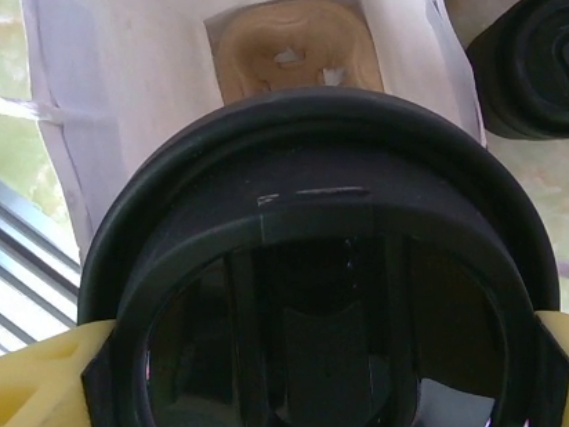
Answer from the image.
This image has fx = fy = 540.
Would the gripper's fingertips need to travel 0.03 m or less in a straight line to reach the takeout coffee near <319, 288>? yep
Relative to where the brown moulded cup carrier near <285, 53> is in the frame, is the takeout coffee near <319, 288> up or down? down
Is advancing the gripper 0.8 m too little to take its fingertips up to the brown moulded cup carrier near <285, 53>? nope
